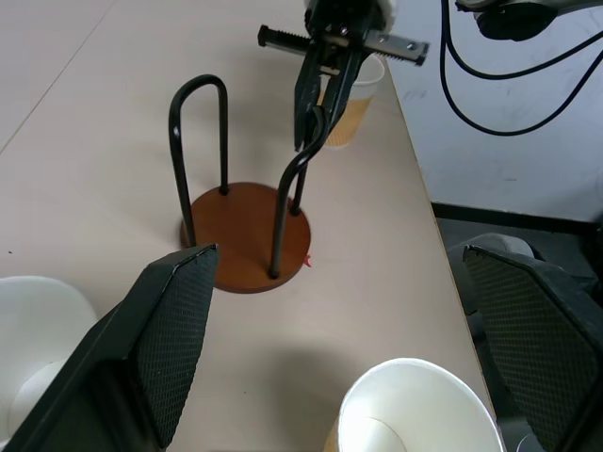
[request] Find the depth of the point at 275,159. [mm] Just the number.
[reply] 370
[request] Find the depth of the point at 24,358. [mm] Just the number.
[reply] 202
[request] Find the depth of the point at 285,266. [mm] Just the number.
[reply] 292
